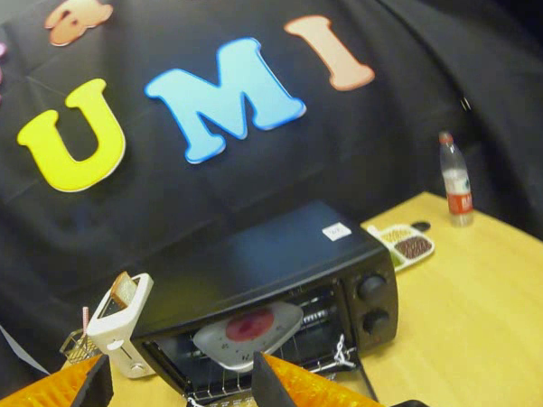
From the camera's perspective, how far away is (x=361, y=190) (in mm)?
815

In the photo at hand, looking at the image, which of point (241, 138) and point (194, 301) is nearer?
point (194, 301)

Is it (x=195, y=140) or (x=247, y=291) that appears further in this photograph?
(x=195, y=140)

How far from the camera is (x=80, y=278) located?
0.666 metres

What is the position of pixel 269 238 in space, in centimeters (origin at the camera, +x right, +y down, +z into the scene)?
(-0.2, 6.7, 48.6)

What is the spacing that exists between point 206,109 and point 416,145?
65.2cm

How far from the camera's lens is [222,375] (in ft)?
1.229

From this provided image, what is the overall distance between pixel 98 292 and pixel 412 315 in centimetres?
79.1

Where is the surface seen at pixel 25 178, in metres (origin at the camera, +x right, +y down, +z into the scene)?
(-0.664, -0.110, 0.594)

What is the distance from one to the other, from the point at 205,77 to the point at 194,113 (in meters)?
0.122

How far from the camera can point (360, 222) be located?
32.61 inches

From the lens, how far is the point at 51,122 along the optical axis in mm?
598

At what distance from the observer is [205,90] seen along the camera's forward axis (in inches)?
27.06

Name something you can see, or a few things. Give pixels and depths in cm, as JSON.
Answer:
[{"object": "toaster oven", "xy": [274, 292], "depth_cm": 31.1}, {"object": "food plate", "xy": [247, 333], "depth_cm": 42.4}]

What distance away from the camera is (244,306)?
30.5cm

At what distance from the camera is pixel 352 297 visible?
1.017 ft

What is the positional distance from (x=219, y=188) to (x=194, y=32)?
516 mm

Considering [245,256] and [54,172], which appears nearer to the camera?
[245,256]
